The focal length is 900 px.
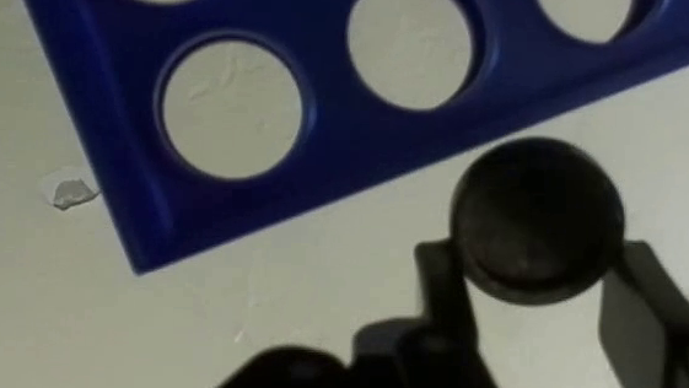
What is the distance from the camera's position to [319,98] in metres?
0.159

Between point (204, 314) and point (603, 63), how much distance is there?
0.615 feet

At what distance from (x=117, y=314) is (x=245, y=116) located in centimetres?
8.0

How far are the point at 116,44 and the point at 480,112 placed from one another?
0.065m

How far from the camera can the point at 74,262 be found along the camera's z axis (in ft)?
0.995

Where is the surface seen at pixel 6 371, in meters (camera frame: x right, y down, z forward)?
(-0.110, 0.058, 0.299)

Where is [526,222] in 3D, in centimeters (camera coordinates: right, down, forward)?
(3.4, 0.5, 16.7)

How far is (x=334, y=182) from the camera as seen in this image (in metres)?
0.160

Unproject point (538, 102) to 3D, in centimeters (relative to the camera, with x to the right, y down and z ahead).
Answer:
(3.5, -1.7, 16.2)

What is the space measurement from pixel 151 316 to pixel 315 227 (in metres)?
0.063

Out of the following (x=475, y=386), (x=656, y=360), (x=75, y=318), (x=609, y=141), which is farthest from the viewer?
(x=609, y=141)

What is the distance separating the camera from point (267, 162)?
0.315 meters

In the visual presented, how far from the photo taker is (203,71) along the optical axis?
0.311 m

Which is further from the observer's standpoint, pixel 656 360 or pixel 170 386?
pixel 170 386

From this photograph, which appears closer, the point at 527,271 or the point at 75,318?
the point at 527,271

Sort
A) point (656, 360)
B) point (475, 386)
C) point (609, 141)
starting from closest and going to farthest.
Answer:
1. point (475, 386)
2. point (656, 360)
3. point (609, 141)

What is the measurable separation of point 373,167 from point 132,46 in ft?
0.153

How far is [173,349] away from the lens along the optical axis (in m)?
0.309

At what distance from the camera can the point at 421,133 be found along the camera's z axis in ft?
0.528

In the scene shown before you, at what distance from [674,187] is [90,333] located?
222 mm

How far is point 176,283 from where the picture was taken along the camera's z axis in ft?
1.016

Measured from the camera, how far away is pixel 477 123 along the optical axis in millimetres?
162

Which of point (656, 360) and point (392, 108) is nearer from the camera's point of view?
point (656, 360)
